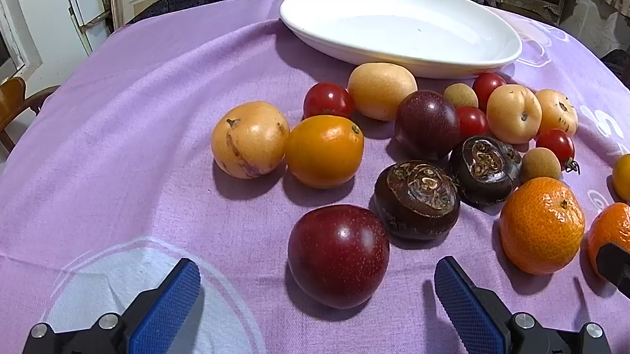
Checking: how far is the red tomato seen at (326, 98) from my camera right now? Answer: around 16.5 cm
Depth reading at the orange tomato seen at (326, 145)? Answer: around 13.2 cm
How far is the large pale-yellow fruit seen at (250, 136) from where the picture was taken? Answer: around 13.7 cm
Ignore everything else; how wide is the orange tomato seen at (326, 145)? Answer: around 3.7 cm
